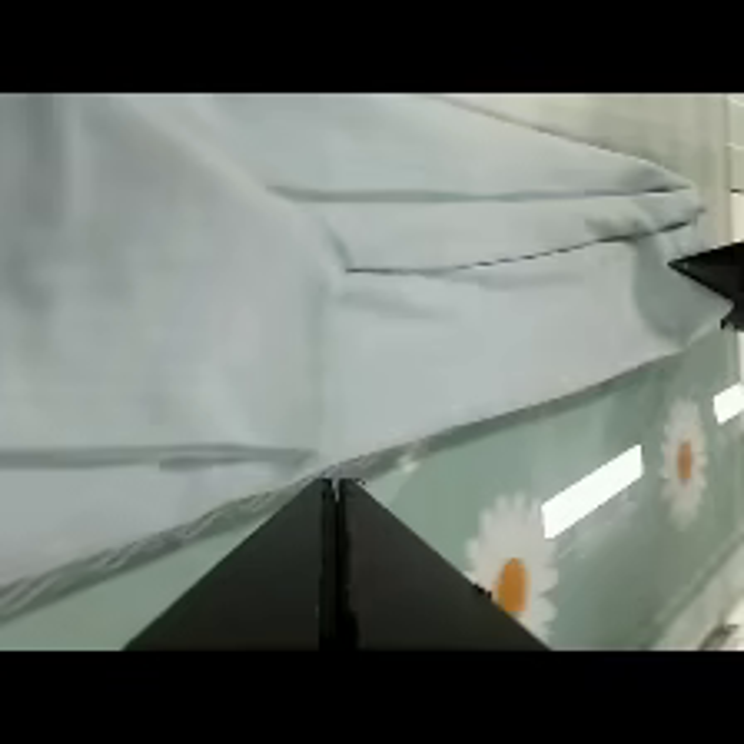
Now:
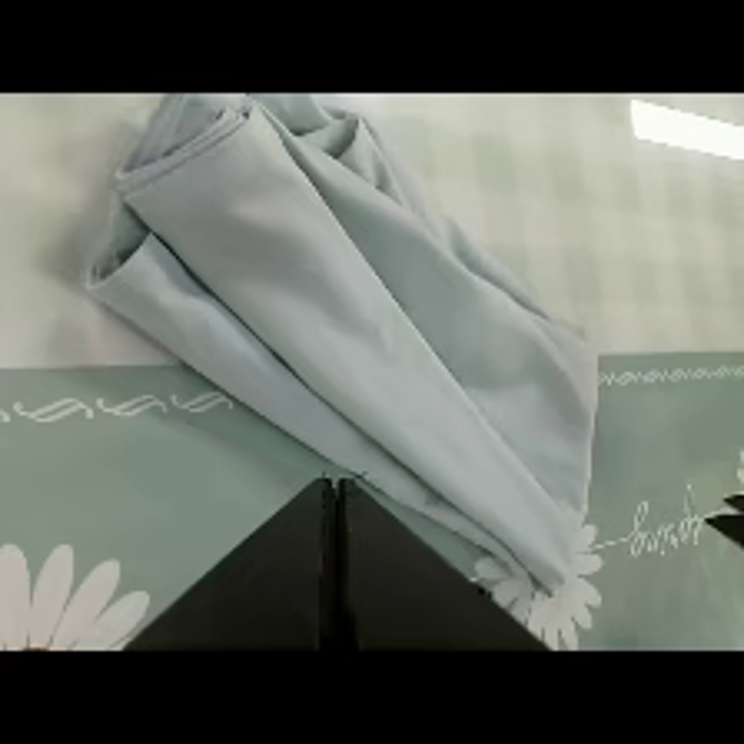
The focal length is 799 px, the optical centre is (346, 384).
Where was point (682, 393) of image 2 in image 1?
[625, 381]
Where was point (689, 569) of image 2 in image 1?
[624, 558]
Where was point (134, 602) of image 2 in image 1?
out of view
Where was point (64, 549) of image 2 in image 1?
out of view
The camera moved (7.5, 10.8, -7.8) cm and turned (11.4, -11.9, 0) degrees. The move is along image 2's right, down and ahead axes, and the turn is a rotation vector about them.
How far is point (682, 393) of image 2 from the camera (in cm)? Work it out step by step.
Same point in image 1: (625, 381)
Lens distortion: small
Without the rotation = (625, 381) rotated by (-11.4, 11.9, 0) degrees = (838, 551)
Parallax in y = 551 - 393 = 158 px
Pixels from centre = 551 - 384 = 167 px
Depth = (focal length * move down - pixels from centre * move ahead) / parallax = (799 * 10.8 - 167 * (-7.8)) / 158 = (8629.2 - (-1302.6)) / 158 = 9931.8 / 158 = 62.9 cm
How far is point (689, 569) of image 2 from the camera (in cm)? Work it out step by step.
Same point in image 1: (624, 558)
Lens distortion: small
Without the rotation = (624, 558) rotated by (-11.4, 11.9, 0) degrees = (857, 765)
Parallax in y = 765 - 569 = 196 px
Pixels from centre = 765 - 384 = 381 px
Depth = (focal length * move down - pixels from centre * move ahead) / parallax = (799 * 10.8 - 381 * (-7.8)) / 196 = (8629.2 - (-2971.8)) / 196 = 11601 / 196 = 59.2 cm
